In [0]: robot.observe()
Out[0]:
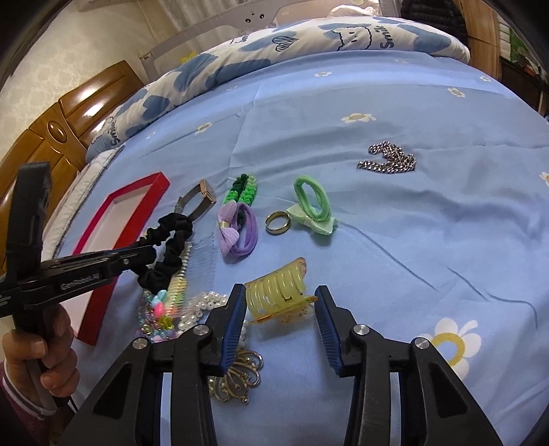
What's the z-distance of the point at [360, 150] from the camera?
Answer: 215 mm.
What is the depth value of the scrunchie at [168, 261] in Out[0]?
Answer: 177 mm.
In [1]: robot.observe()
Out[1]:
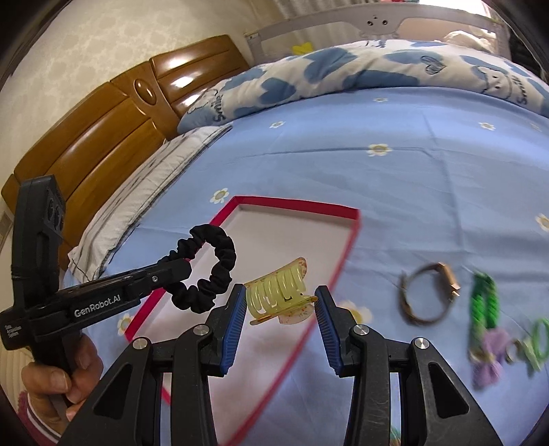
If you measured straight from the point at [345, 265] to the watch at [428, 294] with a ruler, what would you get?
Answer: 95 mm.
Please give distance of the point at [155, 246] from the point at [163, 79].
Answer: 1036 mm.
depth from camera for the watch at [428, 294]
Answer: 157 mm.
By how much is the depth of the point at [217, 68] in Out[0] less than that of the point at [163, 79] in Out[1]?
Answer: 187 mm.
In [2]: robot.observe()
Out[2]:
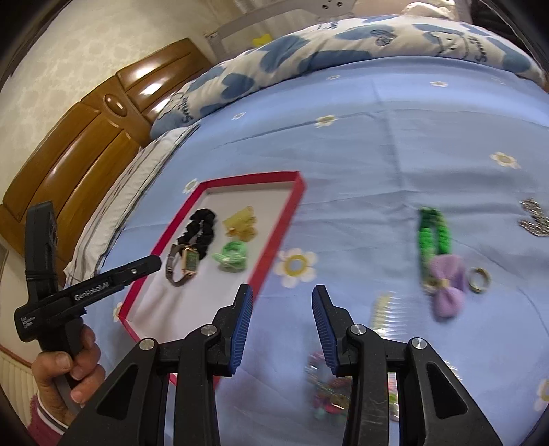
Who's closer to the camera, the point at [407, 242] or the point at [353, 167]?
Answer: The point at [407, 242].
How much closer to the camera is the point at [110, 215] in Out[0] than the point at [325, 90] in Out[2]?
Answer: 109 mm.
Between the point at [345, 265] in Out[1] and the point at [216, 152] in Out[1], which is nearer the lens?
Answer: The point at [345, 265] in Out[1].
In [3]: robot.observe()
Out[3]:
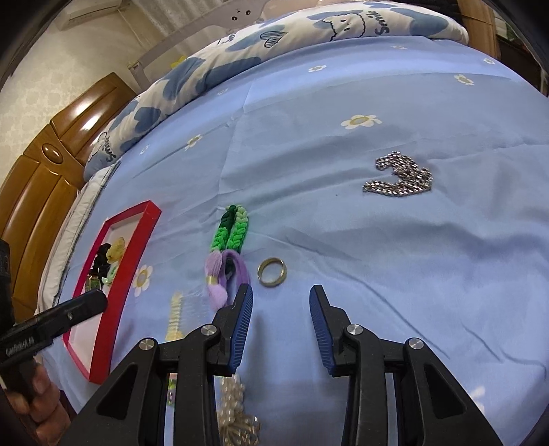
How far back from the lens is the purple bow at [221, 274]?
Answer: 155 mm.
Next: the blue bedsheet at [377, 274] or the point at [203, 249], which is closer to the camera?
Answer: The blue bedsheet at [377, 274].
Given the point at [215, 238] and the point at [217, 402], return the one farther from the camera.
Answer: The point at [215, 238].
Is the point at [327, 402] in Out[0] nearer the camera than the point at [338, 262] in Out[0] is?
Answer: Yes.
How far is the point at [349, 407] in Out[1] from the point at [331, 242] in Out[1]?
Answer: 178 mm.
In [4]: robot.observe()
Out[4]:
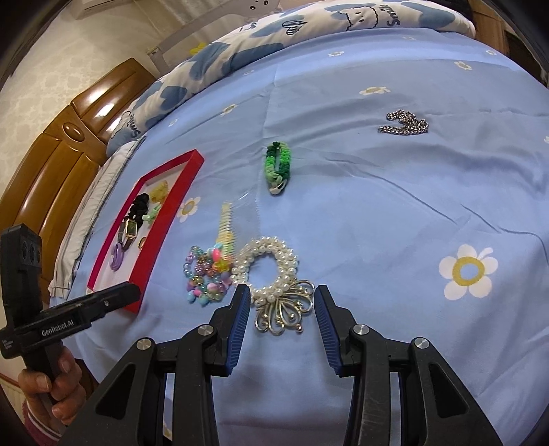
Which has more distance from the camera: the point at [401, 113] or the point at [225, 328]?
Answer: The point at [401, 113].
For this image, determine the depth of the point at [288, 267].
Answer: 156 mm.
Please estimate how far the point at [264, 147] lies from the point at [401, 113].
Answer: 197 mm.
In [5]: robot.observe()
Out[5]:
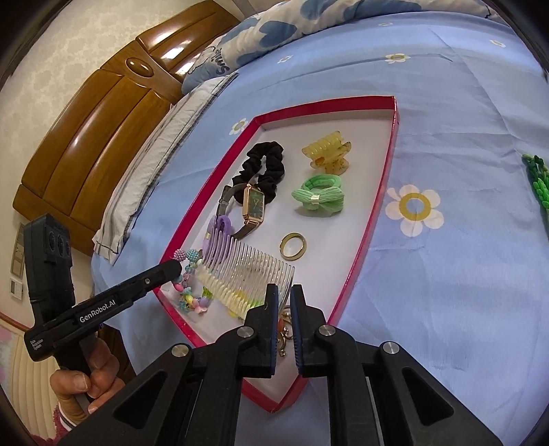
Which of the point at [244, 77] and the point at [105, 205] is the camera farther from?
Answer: The point at [105, 205].
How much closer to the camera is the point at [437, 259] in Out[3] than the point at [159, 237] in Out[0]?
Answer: 77 mm.
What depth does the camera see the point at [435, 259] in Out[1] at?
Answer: 174 mm.
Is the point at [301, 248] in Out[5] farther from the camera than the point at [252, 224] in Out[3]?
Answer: No.
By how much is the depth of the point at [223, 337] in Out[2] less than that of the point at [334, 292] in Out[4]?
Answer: 64 mm.
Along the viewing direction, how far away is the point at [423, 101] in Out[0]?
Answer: 250 mm.
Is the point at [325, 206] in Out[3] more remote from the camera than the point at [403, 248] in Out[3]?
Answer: Yes.
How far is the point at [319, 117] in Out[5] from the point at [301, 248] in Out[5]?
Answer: 175 mm.
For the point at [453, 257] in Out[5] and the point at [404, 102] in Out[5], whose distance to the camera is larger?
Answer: The point at [404, 102] in Out[5].
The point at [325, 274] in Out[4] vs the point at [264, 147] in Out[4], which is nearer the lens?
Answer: The point at [325, 274] in Out[4].
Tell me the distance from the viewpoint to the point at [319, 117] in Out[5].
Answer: 232 mm.
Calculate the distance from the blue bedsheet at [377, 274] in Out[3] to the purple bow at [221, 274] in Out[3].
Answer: 112 mm.
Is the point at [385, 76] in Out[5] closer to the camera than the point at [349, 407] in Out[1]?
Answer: No.
